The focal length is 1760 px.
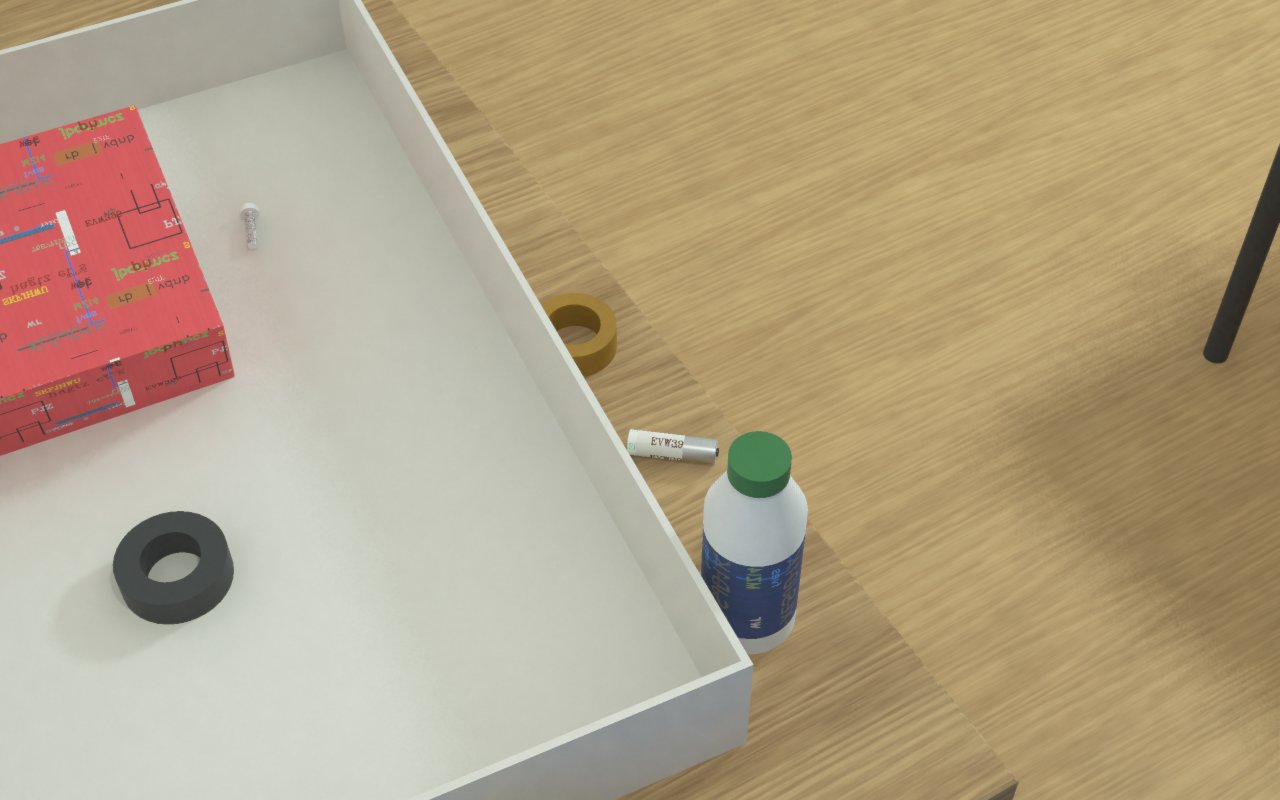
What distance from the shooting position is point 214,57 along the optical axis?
1.180 metres

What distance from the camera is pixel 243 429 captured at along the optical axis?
39.63 inches

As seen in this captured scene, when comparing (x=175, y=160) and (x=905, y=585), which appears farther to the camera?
(x=905, y=585)

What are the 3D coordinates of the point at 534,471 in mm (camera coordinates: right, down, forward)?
(-59, 40, 987)

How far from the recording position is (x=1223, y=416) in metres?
1.968

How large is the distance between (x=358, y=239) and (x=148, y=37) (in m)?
0.202

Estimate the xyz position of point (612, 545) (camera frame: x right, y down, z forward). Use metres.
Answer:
(-0.015, 0.079, 0.954)

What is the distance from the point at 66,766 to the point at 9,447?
209mm

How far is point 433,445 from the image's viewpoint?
99.9 cm

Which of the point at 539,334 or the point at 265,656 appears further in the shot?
the point at 539,334

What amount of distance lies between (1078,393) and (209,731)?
1.328m

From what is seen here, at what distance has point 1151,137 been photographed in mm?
2263

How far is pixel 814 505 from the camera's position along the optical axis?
1.891 m

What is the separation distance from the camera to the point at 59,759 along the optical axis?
2.864 feet

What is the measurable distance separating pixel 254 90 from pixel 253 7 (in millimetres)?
58

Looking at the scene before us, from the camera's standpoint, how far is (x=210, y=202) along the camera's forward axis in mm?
1125

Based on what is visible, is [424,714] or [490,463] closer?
[424,714]
